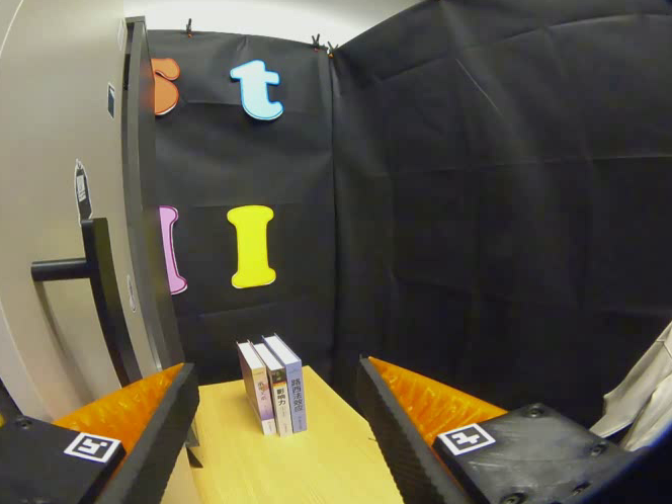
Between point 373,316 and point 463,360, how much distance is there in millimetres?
369

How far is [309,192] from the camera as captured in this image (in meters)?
1.10

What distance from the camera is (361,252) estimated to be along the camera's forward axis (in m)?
1.10

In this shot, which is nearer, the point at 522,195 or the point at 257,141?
the point at 522,195

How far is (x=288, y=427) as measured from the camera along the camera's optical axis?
627 millimetres

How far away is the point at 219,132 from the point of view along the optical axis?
2.924 ft

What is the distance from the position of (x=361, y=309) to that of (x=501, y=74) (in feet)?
3.02

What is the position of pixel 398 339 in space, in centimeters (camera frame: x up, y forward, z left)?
(-31.5, 99.4, -20.5)

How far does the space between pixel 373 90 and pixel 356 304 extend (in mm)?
819

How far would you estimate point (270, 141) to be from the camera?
99.5cm

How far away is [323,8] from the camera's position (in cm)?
111.1

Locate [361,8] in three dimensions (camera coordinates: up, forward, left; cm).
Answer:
(141.0, 124.9, -21.8)

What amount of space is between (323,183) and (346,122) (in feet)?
0.86

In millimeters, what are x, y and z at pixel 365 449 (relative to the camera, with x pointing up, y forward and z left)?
(-471, 568, -87)

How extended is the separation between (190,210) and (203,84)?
464 mm

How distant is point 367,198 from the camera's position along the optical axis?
1.04 m

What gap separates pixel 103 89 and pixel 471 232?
78.5 centimetres

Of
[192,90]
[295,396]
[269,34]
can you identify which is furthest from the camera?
[269,34]

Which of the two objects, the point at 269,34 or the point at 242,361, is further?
the point at 269,34

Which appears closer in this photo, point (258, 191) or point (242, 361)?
point (242, 361)

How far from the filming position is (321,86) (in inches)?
42.54

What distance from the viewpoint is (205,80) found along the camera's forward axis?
835 mm

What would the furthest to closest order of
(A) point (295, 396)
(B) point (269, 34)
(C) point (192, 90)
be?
(B) point (269, 34)
(C) point (192, 90)
(A) point (295, 396)
